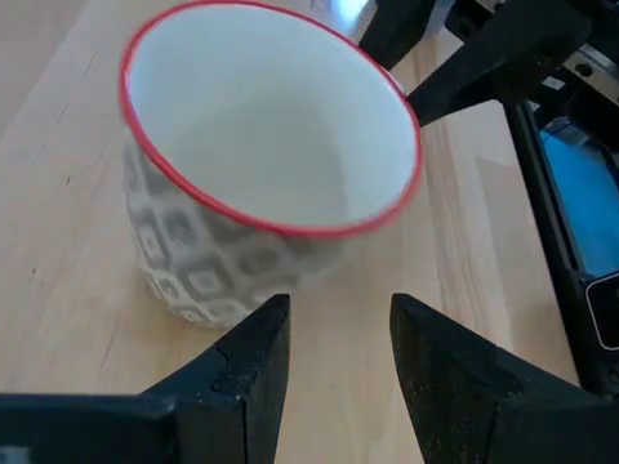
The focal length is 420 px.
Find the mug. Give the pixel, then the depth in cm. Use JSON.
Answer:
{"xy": [258, 168], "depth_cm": 16.5}

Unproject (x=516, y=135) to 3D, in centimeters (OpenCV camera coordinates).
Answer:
(18.0, -8.4, 36.7)

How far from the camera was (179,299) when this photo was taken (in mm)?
145

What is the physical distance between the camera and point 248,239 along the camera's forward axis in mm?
101

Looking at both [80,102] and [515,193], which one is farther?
[515,193]

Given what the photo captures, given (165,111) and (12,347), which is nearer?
(165,111)

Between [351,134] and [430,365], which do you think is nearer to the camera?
[430,365]

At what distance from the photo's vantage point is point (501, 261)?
0.276 metres

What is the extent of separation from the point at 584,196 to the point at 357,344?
2.116m

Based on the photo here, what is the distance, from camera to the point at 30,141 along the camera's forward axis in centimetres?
19.6

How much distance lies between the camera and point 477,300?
0.821ft

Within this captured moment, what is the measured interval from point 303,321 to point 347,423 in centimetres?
4.9

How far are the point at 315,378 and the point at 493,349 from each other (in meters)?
0.128

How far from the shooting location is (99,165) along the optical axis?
203 millimetres

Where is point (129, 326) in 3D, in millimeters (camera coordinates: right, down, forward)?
(-75, 40, 171)

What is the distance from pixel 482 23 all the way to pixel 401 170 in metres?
0.108

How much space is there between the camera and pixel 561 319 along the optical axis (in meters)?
0.270

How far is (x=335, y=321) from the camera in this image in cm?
20.8
